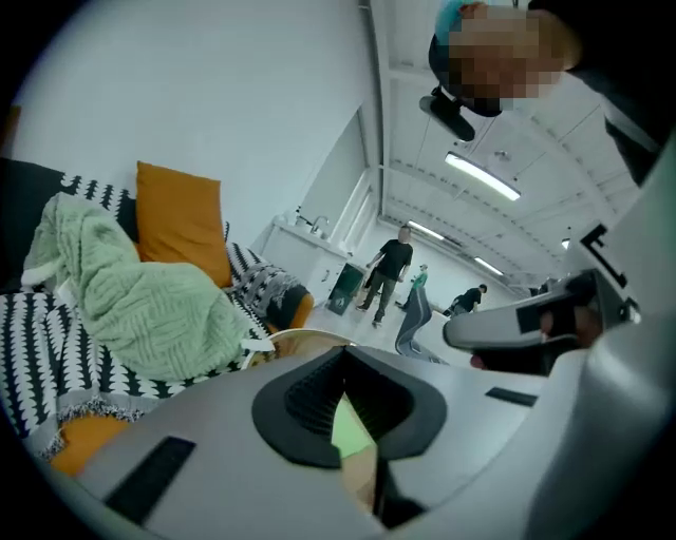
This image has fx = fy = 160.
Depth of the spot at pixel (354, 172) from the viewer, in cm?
250.0 cm.
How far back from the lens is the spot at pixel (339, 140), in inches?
64.3 in.
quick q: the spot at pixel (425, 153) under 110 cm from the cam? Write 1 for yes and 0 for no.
0
